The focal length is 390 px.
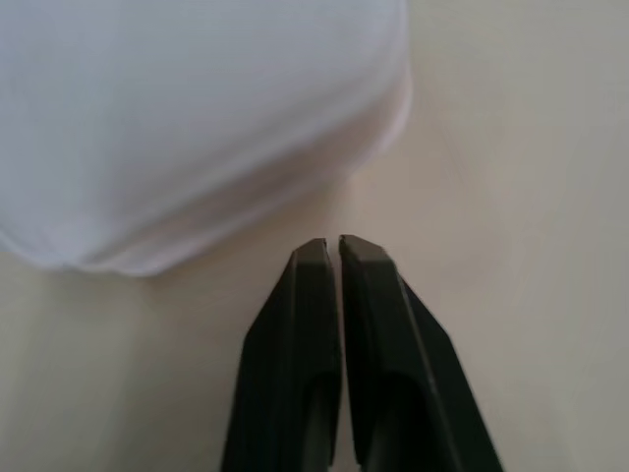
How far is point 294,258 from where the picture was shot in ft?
0.261

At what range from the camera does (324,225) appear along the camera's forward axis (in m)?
0.093

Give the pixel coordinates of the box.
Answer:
(198, 118)

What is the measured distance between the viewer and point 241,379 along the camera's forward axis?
6.1 centimetres

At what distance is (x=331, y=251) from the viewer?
92mm
